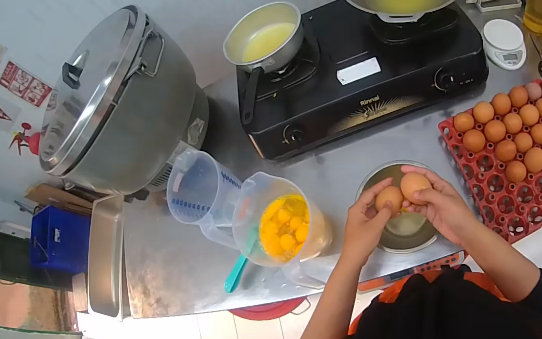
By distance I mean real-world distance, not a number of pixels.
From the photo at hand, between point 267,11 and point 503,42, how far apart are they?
62.6 centimetres

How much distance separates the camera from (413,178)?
0.430m

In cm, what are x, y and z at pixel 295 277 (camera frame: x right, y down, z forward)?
(3.5, 17.6, 47.2)

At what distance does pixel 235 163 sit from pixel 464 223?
73.8 cm

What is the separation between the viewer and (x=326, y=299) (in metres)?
0.428

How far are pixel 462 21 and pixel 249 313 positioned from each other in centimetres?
104.7

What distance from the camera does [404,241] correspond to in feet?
1.708

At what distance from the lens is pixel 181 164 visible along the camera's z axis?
66.4cm

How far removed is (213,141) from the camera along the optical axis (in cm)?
93.7

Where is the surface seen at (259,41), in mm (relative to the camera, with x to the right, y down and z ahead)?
(-42, -314, 704)

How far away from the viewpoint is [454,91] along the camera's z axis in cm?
54.6

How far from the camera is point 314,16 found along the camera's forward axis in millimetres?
717

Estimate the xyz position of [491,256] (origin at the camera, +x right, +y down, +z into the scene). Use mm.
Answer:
(306, 127, 329)

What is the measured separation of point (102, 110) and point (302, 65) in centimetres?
46.2

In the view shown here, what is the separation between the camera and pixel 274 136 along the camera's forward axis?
684 millimetres

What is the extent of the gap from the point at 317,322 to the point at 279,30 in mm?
654

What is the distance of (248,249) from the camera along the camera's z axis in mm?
624

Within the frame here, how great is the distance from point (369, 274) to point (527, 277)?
37.3 cm
